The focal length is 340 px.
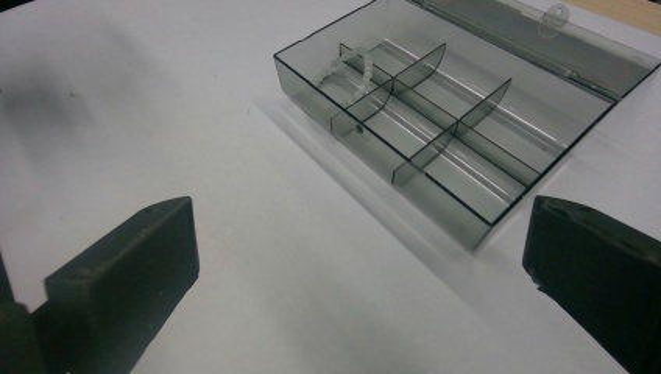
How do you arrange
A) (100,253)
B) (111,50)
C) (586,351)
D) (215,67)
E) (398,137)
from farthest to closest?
(111,50), (215,67), (398,137), (586,351), (100,253)

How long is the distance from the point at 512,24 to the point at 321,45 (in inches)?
7.42

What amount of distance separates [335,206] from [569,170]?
0.517 feet

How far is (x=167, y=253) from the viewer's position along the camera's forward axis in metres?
0.077

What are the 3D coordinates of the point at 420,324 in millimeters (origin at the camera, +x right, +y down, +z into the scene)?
(48, 73, 178)

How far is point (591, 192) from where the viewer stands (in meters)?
0.214

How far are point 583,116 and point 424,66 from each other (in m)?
0.113

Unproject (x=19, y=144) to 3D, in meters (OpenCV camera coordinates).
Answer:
(-0.249, -0.035, 0.271)

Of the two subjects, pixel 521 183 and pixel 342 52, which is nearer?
pixel 521 183

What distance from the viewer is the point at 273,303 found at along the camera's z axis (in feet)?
0.621

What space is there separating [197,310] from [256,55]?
0.229m

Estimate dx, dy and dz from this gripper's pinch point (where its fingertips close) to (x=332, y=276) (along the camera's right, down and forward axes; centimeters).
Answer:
(-0.7, 4.3, 8.3)

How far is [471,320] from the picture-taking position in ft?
0.582

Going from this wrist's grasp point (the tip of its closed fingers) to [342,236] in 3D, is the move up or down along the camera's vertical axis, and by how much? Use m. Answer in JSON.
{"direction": "down", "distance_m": 0.022}

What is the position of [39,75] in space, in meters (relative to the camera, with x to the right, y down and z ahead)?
(-0.274, -0.106, 0.319)

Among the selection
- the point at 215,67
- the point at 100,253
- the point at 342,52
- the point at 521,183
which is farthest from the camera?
the point at 215,67

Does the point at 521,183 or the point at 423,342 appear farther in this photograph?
the point at 521,183

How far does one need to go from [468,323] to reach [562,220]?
0.390ft

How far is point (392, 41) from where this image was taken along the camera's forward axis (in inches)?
12.00

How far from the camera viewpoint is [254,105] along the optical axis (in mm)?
278

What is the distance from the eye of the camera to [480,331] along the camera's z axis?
174mm

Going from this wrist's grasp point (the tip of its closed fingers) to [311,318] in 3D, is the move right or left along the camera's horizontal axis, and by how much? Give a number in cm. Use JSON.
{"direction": "left", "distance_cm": 1.9}

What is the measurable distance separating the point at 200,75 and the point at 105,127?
0.293 feet

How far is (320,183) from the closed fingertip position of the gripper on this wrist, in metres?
0.121

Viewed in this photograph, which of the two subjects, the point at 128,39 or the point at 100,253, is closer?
the point at 100,253

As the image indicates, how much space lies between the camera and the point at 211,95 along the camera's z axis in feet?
0.943

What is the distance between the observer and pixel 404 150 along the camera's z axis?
0.786 feet
